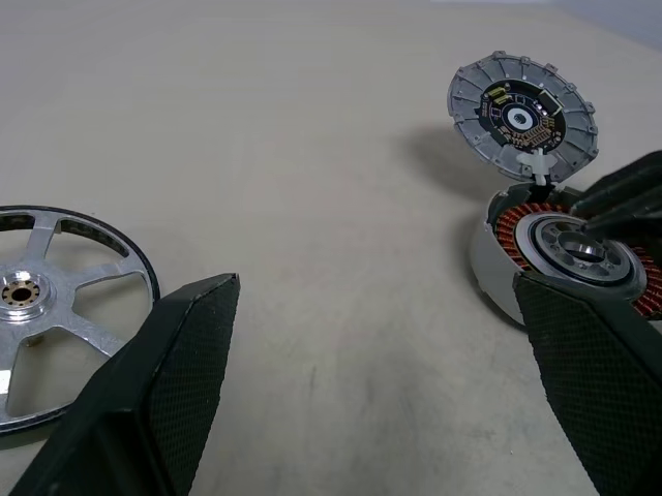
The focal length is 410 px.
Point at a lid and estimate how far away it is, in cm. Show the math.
Location: (513, 109)
Edges: (474, 63), (574, 172)
Size in the image = sqrt((574 - 474)**2 + (172 - 63)**2) = 148 px
True size ~ 8.5 cm
Distance from the camera = focal length * true size / size in the image = 410 * 8.5 / 148 = 23.5 cm
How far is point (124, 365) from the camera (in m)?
0.061
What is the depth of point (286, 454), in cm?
13.0
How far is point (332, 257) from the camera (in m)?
0.193
